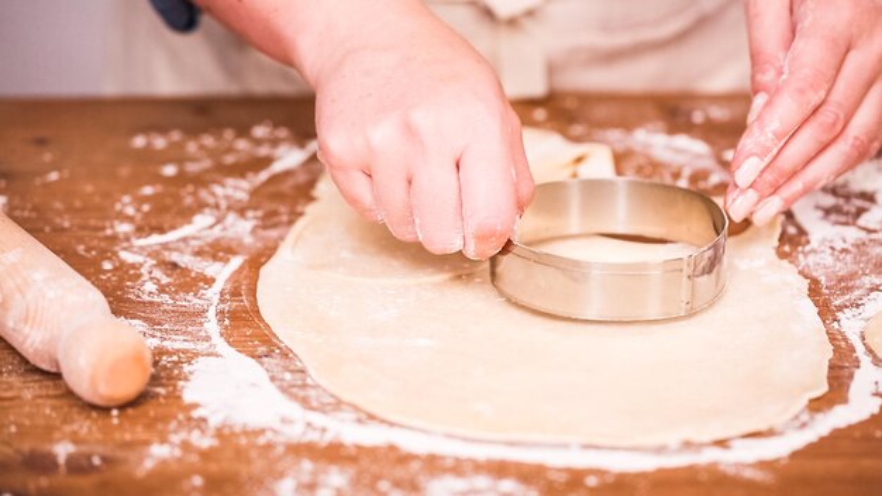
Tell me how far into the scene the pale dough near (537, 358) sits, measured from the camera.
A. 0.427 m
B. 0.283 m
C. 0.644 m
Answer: C
